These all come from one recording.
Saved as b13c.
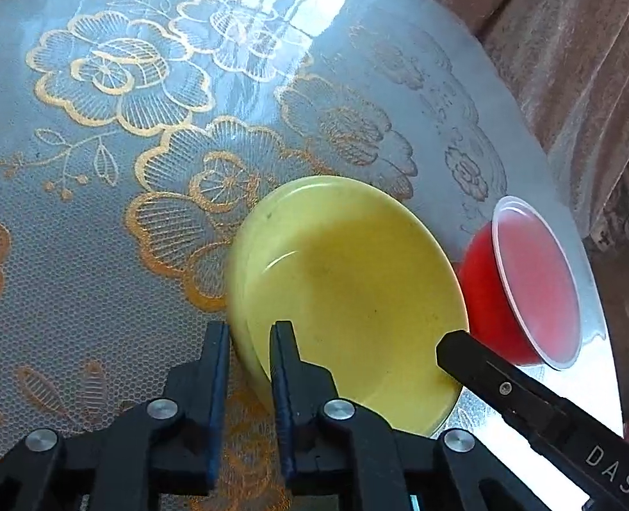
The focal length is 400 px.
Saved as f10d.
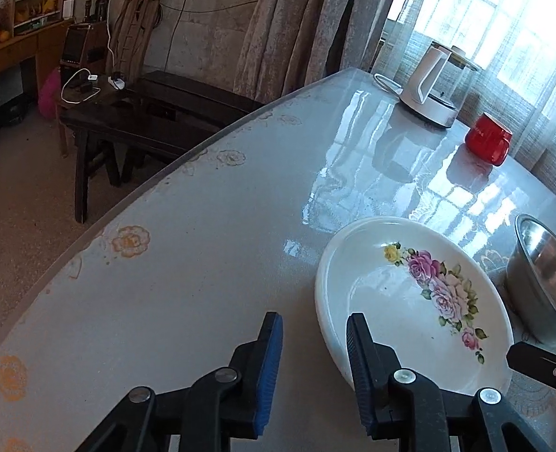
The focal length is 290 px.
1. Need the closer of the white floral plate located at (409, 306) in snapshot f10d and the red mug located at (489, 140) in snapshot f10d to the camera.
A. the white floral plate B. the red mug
A
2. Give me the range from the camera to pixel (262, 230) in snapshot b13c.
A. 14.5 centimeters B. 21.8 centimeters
A
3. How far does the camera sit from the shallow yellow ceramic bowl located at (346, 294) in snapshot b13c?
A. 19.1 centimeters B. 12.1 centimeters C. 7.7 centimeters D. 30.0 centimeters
A
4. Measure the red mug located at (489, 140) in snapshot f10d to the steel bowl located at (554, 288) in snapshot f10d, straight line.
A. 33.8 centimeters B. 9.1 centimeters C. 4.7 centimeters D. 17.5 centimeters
A
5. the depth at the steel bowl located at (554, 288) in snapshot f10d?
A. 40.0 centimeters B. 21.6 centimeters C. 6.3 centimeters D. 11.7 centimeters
B
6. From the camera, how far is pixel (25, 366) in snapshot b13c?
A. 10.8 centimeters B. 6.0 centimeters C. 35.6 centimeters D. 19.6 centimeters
A
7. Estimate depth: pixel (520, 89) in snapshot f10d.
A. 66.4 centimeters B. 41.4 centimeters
A
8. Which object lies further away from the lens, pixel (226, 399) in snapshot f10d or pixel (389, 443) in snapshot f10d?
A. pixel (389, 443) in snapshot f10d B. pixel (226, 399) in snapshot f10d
A
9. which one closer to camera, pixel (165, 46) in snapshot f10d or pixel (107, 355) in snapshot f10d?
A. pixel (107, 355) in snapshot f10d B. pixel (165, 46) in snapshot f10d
A
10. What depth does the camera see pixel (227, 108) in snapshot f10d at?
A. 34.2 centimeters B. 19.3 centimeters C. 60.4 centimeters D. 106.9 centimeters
D
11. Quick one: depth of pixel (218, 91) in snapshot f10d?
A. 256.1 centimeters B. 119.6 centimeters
B
